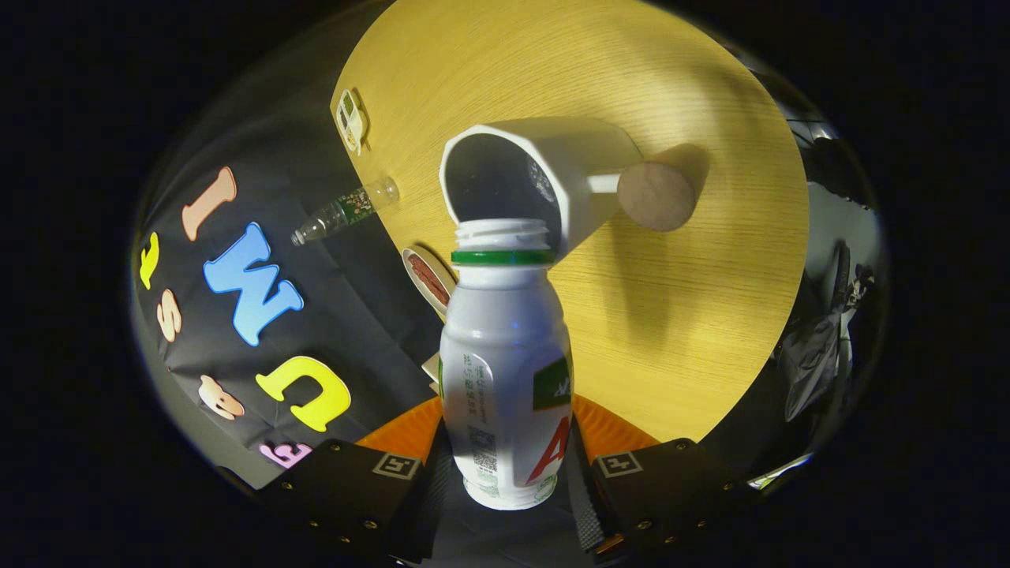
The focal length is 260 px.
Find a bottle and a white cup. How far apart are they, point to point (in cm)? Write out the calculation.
Bottle: at (506, 352), depth ≈ 8.1 cm
White cup: at (559, 192), depth ≈ 9.8 cm
Difference in the image plane ≈ 7.3 cm
Depth difference = 9.8 − 8.1 = 1.7 cm
Total distance = √(difference in the image plane² + depth difference²) = √(7.3² + 1.7²) = 7.5 cm
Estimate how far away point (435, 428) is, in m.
0.097
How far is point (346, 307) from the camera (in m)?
0.671
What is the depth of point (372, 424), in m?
0.731
